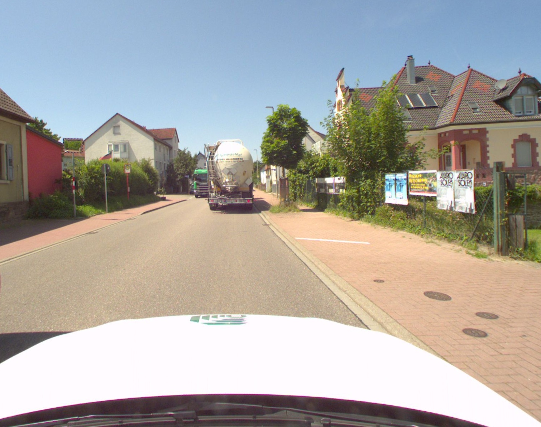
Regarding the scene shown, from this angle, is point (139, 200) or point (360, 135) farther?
point (139, 200)

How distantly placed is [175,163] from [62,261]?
149ft

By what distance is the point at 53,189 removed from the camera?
17987mm

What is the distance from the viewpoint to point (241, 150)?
694 inches

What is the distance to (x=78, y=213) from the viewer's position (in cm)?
1584

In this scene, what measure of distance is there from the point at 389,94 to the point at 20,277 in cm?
1263

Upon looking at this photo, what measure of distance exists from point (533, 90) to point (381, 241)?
3005 centimetres

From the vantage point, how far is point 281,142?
1615 centimetres

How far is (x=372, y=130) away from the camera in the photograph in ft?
40.7

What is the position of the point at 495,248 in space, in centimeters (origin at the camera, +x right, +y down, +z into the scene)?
(391, 59, 704)

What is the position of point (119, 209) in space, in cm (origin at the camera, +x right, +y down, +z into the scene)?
(-954, -22, 2060)

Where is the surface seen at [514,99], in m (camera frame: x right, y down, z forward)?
(18.98, -9.10, 30.60)

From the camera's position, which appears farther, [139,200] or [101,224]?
[139,200]

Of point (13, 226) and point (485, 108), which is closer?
point (13, 226)

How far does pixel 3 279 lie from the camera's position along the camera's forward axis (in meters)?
3.18

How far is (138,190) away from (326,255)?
23.6 m

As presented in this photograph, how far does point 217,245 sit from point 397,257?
407 cm

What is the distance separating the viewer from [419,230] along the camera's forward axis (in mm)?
9428

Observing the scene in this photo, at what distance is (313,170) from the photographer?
21887 mm

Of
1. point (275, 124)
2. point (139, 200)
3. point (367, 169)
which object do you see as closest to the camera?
point (367, 169)

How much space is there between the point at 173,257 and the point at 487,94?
1335 inches

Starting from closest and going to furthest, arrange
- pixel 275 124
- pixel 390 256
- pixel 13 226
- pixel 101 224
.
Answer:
pixel 13 226, pixel 390 256, pixel 101 224, pixel 275 124

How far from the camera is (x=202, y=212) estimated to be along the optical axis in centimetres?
1903
